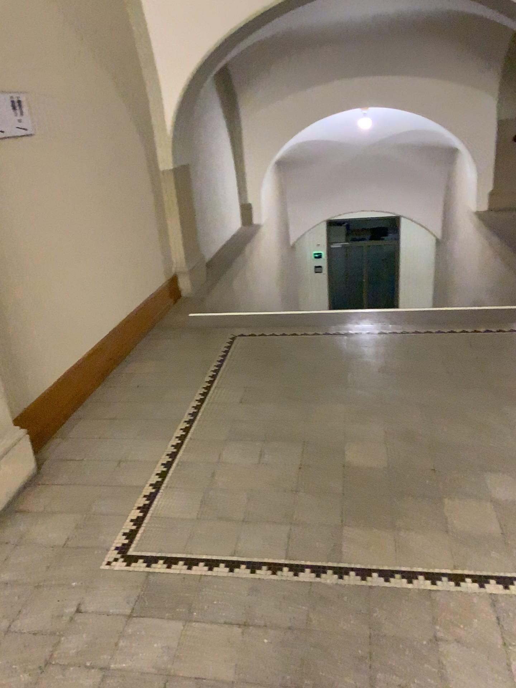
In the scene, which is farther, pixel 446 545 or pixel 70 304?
pixel 70 304

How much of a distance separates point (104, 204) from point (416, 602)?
312 cm

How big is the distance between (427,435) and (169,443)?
1.30 metres

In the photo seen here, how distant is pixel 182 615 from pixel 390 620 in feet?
2.24

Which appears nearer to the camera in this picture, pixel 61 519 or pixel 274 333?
pixel 61 519

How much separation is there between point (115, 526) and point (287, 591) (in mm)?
806

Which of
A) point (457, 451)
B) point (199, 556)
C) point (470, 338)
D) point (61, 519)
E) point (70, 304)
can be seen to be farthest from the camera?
point (470, 338)

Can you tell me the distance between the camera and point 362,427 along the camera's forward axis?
9.61 ft

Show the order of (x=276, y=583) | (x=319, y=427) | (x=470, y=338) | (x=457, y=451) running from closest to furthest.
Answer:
(x=276, y=583), (x=457, y=451), (x=319, y=427), (x=470, y=338)

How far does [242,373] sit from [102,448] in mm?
1060

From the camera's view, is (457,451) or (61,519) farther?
(457,451)

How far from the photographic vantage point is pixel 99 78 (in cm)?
383

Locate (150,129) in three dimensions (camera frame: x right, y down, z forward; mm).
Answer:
(-882, -1720, 4723)

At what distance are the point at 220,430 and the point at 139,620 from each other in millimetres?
1231

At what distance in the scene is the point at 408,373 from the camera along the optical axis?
11.3ft

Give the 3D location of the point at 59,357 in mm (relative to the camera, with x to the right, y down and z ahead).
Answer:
(-1146, 121, 3301)

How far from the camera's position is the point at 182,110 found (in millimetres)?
4863

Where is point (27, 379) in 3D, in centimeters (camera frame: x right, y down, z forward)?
(-120, 22, 297)

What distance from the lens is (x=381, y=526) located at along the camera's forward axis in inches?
88.0

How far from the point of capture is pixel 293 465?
2.68 meters

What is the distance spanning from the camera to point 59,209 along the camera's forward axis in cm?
330

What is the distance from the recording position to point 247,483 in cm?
258

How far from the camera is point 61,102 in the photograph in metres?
3.34
